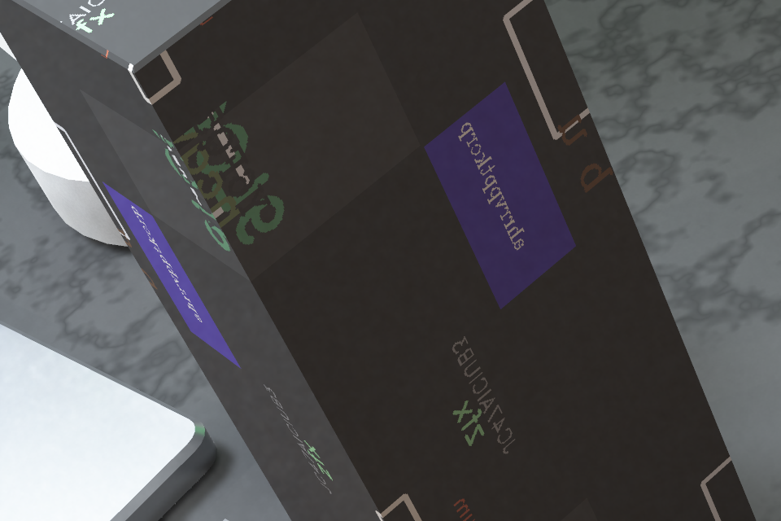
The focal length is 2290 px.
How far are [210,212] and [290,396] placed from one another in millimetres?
56

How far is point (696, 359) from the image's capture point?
57.9cm

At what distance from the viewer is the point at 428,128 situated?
41.8 cm

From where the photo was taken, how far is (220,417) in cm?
63.2

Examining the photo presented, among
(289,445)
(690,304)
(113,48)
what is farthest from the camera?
(690,304)

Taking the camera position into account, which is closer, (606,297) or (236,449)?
(606,297)

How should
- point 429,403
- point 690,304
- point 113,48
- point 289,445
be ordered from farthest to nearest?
point 690,304, point 289,445, point 429,403, point 113,48

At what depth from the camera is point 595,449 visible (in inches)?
18.66

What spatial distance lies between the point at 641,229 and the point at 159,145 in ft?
0.831

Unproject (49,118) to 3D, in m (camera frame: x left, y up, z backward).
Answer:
(0.106, 0.044, -0.713)

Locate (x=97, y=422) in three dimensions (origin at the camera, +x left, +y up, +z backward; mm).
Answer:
(81, -45, -630)

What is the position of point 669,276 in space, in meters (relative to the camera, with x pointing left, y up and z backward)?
(-0.074, -0.004, -0.606)

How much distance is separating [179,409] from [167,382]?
0.014m

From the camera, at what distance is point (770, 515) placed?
532 mm

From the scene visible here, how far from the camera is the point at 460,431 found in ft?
1.476

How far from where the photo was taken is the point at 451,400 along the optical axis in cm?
44.6

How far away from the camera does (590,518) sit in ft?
1.577

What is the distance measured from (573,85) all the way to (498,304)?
0.147 ft

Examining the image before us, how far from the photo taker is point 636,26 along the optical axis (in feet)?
2.279

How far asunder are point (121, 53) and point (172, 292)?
0.093m

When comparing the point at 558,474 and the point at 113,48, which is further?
the point at 558,474

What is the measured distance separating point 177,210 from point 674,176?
9.82 inches

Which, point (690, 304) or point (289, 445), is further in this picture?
point (690, 304)
